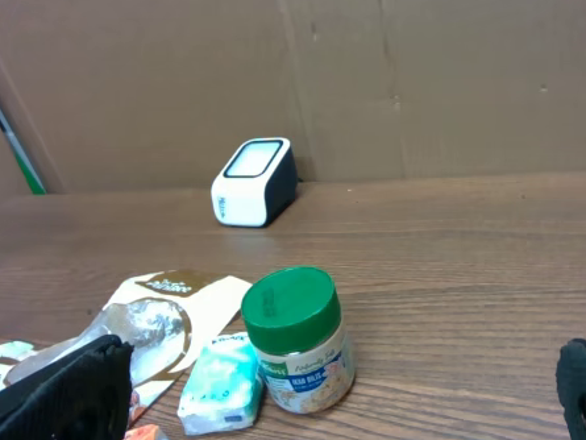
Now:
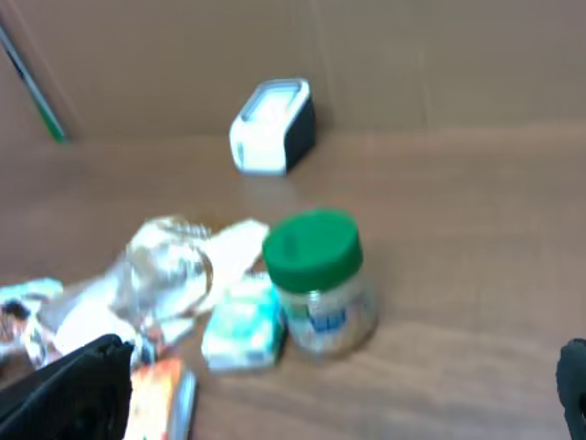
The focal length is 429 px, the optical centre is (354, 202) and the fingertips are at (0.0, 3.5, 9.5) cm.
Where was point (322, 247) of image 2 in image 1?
[301, 303]
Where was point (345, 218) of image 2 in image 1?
[324, 272]
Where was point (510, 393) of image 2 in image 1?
out of view
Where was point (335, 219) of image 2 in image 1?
[314, 273]
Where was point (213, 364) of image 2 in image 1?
[190, 426]
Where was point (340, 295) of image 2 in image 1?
[319, 352]
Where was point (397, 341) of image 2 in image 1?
[375, 398]
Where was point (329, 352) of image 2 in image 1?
[309, 411]
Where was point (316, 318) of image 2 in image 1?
[295, 376]
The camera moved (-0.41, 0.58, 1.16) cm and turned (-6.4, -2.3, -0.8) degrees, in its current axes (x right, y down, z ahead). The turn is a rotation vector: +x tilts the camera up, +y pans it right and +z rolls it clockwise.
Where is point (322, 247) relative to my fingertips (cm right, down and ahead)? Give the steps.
In image 1: (301, 303)
Lens distortion: small
Without the rotation = (301, 303) rotated by (6.4, 2.3, 0.8) degrees = (318, 253)
Parallax in y = 253 − 247 = 6 px, too small to triangulate
Depth ≈ 27.3 cm
Right of the camera = (x − centre x) × depth ÷ focal length = (322 − 354) × 27.3 ÷ 429 = -2.0 cm
Down from the camera = (y − centre y) × depth ÷ focal length = (247 − 202) × 27.3 ÷ 429 = 2.9 cm
From the fingertips = (right, down, depth) − fingertips = (-2.0, 2.9, 27.3) − (0.0, 3.5, 9.5) = (-2.0, -0.6, 17.8) cm
Is that point where the fingertips would close? no
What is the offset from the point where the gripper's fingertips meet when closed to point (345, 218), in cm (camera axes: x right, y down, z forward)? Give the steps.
In image 1: (324, 272)
Lens distortion: small
Without the rotation = (324, 272) rotated by (6.4, 2.3, 0.8) degrees = (341, 223)
Parallax in y = 223 − 218 = 5 px, too small to triangulate
Depth ≈ 29.6 cm
Right of the camera = (x − centre x) × depth ÷ focal length = (345 − 354) × 29.6 ÷ 429 = -0.6 cm
Down from the camera = (y − centre y) × depth ÷ focal length = (218 − 202) × 29.6 ÷ 429 = 1.1 cm
From the fingertips = (right, down, depth) − fingertips = (-0.6, 1.1, 29.6) − (0.0, 3.5, 9.5) = (-0.6, -2.4, 20.1) cm
Is that point where the fingertips would close? no
